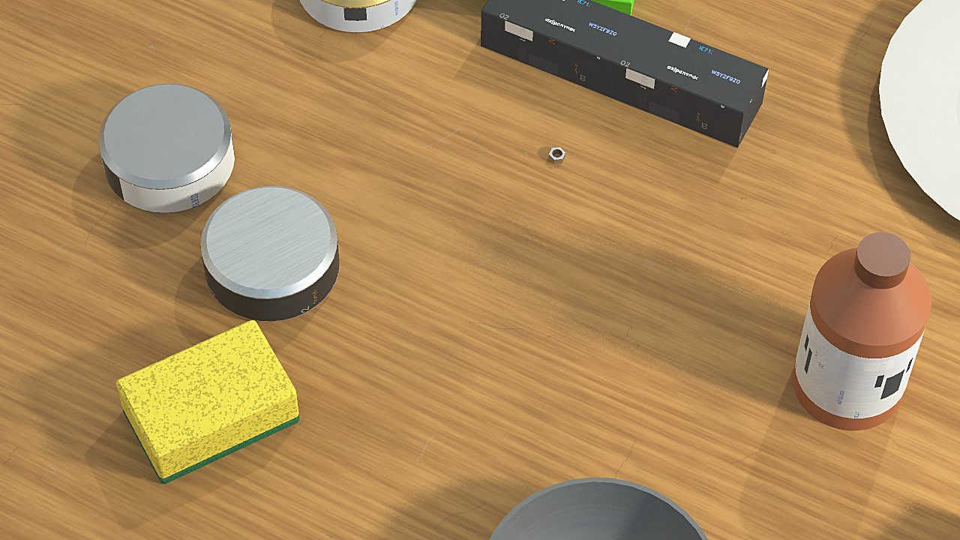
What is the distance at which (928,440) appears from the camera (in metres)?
1.333

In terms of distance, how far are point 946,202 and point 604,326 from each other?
0.775ft

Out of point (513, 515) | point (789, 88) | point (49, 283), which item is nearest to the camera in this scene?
point (513, 515)

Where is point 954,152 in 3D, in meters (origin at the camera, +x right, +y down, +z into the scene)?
(0.310, -0.077, 1.443)

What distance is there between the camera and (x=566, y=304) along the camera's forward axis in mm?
1386

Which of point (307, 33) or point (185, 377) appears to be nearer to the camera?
point (185, 377)

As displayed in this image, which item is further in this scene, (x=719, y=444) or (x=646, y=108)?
(x=646, y=108)

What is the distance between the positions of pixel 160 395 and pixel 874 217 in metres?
0.471

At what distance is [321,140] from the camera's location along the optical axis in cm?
145.7

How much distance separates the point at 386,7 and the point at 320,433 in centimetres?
31.8

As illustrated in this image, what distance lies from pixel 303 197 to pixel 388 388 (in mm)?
136

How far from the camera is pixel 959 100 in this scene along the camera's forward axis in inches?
57.96

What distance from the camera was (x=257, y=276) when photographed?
135.5 centimetres

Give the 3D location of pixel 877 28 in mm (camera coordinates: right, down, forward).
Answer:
(273, -165, 1512)

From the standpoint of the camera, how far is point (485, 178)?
144.0 centimetres

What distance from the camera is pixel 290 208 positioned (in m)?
1.383

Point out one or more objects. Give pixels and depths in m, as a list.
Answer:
- sponge [208,401]: 1.304 m
- can [166,148]: 1.409 m

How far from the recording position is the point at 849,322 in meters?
1.255
